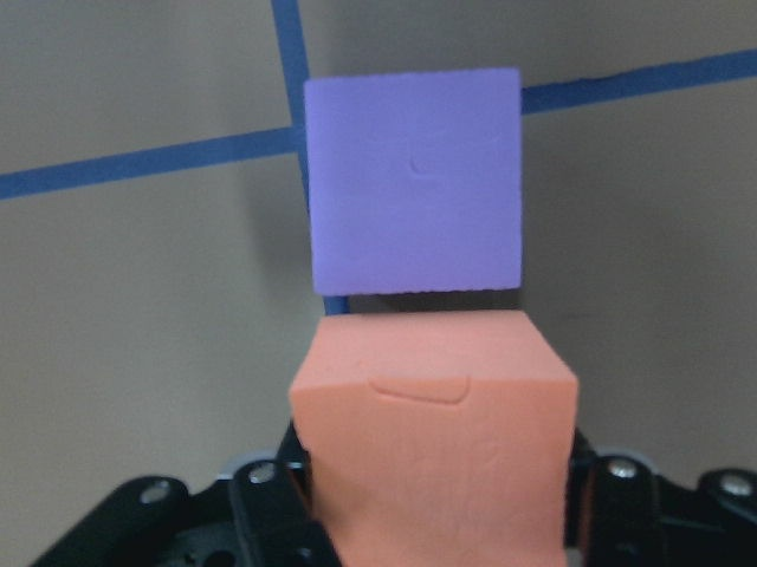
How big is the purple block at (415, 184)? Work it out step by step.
Actual size: about 5.9 cm
Edge pixels: (411, 74), (420, 290)
Size in the image = sqrt((420 - 411)^2 + (290 - 74)^2) = 216 px
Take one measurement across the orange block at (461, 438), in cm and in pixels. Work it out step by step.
Actual size: about 5.3 cm
Edge pixels: (301, 438), (571, 438)
Size in the image = 571 - 301 = 270 px
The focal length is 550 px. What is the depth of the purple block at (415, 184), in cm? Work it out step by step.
Distance from the camera = focal length * actual size / size in the image = 550 * 5.9 / 216 = 15.0 cm
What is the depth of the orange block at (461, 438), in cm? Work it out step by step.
Distance from the camera = focal length * actual size / size in the image = 550 * 5.3 / 270 = 10.8 cm
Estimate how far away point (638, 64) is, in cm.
20.4
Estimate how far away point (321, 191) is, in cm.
15.5
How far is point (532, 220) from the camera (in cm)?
21.5
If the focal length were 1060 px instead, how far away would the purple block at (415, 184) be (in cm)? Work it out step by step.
Distance from the camera = focal length * actual size / size in the image = 1060 * 5.9 / 216 = 29.0 cm
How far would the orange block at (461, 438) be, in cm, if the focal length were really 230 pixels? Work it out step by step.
Distance from the camera = focal length * actual size / size in the image = 230 * 5.3 / 270 = 4.5 cm
